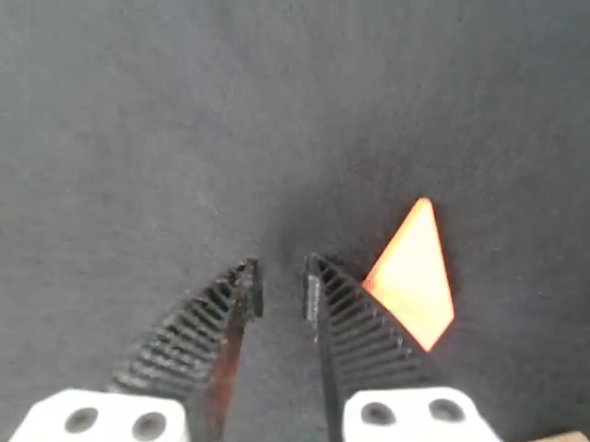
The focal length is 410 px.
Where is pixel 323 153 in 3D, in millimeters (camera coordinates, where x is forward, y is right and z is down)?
(125, 5, -20)

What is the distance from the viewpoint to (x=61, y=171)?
0.444 feet

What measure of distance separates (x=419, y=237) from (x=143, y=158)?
0.09 metres

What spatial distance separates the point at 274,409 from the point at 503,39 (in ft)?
0.44

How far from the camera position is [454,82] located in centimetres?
11.8

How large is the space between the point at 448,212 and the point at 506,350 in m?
0.05

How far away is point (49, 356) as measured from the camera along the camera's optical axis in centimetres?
14.8

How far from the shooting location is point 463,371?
0.13 metres

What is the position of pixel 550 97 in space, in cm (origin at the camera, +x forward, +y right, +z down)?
(11.6, 6.8, -3.4)

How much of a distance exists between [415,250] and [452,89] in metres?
0.05

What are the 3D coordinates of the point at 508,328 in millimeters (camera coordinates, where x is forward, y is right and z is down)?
(127, 62, 33)

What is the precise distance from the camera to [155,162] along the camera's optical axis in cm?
13.1

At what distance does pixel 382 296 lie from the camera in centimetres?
12.8

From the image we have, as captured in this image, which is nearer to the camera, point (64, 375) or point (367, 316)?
point (367, 316)

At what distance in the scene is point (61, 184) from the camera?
0.447 ft

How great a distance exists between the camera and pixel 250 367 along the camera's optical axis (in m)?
0.14

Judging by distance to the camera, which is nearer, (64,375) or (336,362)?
(336,362)

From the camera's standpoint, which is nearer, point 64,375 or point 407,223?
point 407,223

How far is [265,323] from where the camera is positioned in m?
0.14

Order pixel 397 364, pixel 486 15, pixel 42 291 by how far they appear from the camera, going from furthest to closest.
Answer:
1. pixel 42 291
2. pixel 486 15
3. pixel 397 364

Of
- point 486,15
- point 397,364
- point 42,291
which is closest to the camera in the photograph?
point 397,364

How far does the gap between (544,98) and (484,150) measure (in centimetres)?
2.1

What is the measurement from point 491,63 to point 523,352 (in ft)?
0.28
